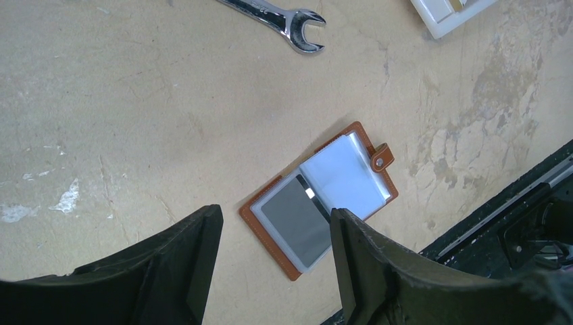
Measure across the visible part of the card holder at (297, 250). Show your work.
Actual span ≈ 16.7 cm
Edges: (264, 246), (386, 145)
Span in pixels = √((386 - 264)² + (246 - 145)²) = 158 px
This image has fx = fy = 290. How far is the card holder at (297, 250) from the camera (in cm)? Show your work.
Depth = focal length × actual span / span in pixels = 290 × 16.7 / 158 = 30.7 cm
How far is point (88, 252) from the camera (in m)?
0.25
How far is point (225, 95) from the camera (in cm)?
27.7
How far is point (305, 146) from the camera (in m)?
0.31
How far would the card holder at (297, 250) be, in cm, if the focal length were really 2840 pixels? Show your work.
Depth = focal length × actual span / span in pixels = 2840 × 16.7 / 158 = 300.2 cm
